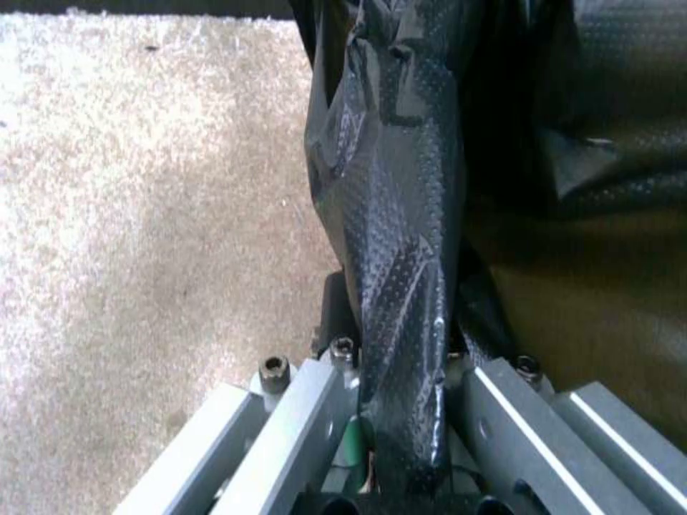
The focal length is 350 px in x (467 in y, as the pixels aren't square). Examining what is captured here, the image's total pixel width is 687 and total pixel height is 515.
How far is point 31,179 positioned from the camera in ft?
1.034

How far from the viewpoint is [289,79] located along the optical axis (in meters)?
0.363

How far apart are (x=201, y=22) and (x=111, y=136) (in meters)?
0.125

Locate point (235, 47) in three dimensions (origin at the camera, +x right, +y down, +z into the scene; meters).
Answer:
(-0.114, -0.164, 0.361)

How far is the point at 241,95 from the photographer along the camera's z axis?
354 millimetres

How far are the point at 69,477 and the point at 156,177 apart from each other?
0.668ft

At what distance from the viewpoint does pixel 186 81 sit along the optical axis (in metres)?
0.349

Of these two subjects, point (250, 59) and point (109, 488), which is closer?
point (109, 488)

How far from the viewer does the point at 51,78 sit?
0.333 m

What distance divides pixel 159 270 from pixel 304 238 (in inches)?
5.27

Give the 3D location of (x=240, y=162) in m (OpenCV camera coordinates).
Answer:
(-0.103, -0.070, 0.343)

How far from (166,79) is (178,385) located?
8.86 inches

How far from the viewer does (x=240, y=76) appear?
0.357 metres

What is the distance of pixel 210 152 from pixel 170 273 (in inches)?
3.74

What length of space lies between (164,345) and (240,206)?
0.380ft

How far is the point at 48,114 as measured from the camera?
1.074ft

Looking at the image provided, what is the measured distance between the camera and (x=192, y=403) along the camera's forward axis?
30.4 cm

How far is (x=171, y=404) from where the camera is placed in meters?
0.301

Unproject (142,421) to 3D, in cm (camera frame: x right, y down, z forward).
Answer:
(-17.3, 10.5, 29.6)
